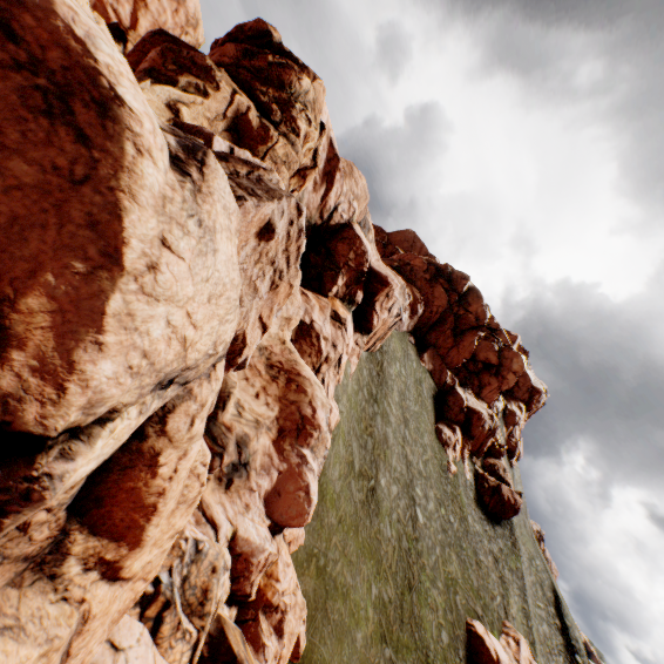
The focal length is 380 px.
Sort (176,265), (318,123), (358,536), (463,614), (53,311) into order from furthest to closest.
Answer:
1. (463,614)
2. (358,536)
3. (318,123)
4. (176,265)
5. (53,311)

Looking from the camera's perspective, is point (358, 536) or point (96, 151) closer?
point (96, 151)

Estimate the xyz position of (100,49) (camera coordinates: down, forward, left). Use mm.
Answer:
(-2385, 3179, 1955)

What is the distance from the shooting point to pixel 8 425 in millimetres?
2691

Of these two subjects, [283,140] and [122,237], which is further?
[283,140]

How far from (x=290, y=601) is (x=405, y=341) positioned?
3068 centimetres

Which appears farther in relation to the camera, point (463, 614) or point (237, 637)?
point (463, 614)

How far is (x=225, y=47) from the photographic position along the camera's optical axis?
45.3 feet

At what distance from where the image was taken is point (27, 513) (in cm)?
282

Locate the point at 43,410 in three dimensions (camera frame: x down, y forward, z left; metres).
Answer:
(0.57, 2.76, 2.11)

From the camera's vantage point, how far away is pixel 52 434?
2.80m

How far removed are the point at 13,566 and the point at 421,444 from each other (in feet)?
126

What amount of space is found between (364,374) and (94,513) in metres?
26.3

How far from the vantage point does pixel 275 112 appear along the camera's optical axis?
14.3 m

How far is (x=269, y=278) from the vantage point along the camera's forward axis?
34.9ft

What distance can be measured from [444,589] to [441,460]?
1366 centimetres

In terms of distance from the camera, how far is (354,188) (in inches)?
1052

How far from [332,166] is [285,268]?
14359 millimetres

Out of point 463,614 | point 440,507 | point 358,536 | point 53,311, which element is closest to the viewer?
point 53,311

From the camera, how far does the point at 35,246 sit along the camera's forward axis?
9.15 feet

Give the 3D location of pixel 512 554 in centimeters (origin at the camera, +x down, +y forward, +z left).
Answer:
(2775, 4679, -2252)

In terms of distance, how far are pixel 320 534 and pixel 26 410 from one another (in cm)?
2044

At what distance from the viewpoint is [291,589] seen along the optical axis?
54.1ft
